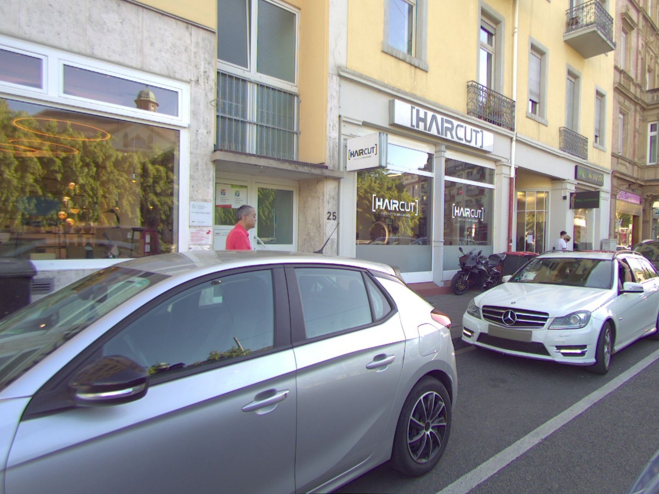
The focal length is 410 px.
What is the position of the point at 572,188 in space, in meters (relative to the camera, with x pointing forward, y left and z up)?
(14.82, -9.04, 2.11)

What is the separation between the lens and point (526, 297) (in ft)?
16.8

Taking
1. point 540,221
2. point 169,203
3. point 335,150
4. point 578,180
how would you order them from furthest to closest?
point 540,221
point 578,180
point 335,150
point 169,203

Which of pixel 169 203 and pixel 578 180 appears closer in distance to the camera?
pixel 169 203

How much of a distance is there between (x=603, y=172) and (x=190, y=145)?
56.2ft

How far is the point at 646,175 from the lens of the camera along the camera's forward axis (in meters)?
20.4

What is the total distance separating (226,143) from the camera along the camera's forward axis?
7.30m

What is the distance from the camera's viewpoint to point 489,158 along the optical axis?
11.6 metres

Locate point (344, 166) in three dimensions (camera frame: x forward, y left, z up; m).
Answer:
(8.00, -0.29, 1.53)

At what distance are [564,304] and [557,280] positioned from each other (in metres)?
1.16

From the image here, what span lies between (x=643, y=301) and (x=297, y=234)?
5854mm

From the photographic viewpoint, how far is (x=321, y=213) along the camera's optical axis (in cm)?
780

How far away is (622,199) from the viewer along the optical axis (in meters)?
18.3

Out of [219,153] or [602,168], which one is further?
[602,168]

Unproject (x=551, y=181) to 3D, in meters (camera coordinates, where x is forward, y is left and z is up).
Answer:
(15.02, -8.36, 2.36)

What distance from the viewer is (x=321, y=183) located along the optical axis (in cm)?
780

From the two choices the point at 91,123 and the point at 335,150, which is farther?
the point at 335,150

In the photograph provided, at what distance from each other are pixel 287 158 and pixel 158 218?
2598 millimetres

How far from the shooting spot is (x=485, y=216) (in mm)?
11990

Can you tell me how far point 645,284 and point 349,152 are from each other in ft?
17.3

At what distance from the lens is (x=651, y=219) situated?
21.7 m

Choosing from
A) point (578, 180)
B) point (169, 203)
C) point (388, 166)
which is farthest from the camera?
point (578, 180)

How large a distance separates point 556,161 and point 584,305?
1103 centimetres
